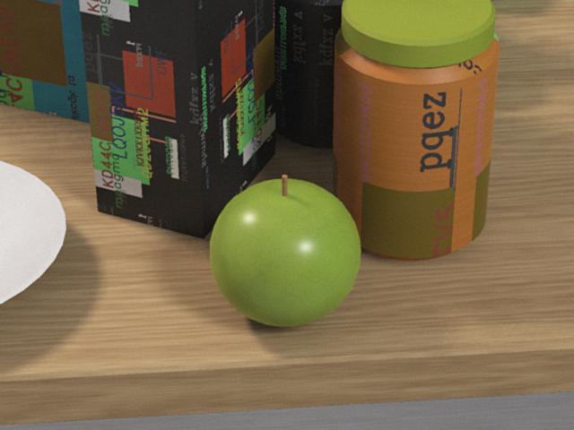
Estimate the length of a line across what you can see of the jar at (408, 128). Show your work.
Real size ~ 7.6 cm
Opposite edges: (334, 128), (493, 130)
Size in pixels = sqrt((493 - 334)**2 + (130 - 128)**2) = 159 px
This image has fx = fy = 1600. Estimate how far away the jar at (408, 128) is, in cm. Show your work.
Depth = focal length * real size / size in pixels = 1600 * 7.6 / 159 = 76.5 cm
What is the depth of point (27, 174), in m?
0.81
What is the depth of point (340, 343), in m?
0.74
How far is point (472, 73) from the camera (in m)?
0.73
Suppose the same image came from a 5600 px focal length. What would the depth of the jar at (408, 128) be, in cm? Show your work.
Depth = focal length * real size / size in pixels = 5600 * 7.6 / 159 = 267.7 cm
